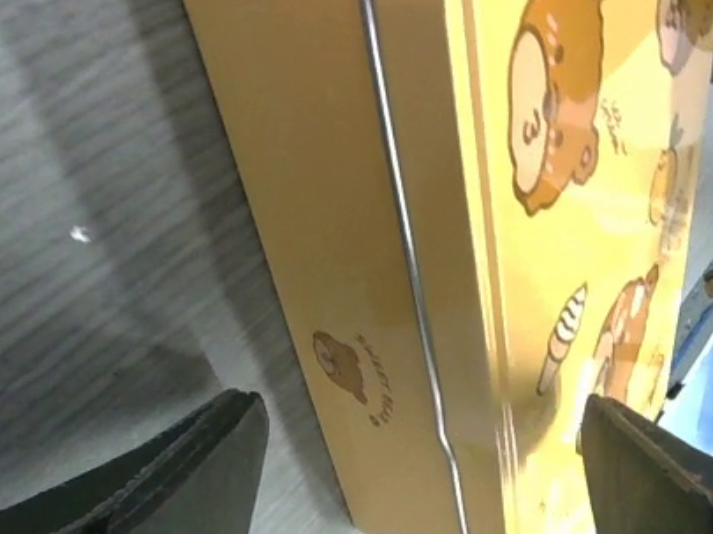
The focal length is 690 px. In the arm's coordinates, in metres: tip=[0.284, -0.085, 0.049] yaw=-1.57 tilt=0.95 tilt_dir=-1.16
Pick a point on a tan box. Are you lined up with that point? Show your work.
Tan box: at (460, 81)
Spot straight below the gripper: (420, 407)
Gap right in the image ~ -0.016 m (as if seen from straight overhead; perspective puts the point's pixel right of the landing spot)
Gap up in the image ~ 0.073 m
Image right, in the arm's axes = (cos(yaw), sin(yaw)) = (cos(-1.57), sin(-1.57)) = (0.001, -1.000)
Image up, in the arm's axes = (-sin(yaw), cos(yaw)) = (1.000, 0.001)
Move = gap right * image right + gap up * image up = -0.016 * (0.001, -1.000) + 0.073 * (1.000, 0.001) = (0.073, 0.016) m
Target = tip + move = (0.284, -0.085) + (0.073, 0.016) = (0.357, -0.069) m
Distance to move = sqrt(0.073**2 + 0.016**2) = 0.075 m
Lined up (within 0.02 m)? 0.075 >= 0.02, so no
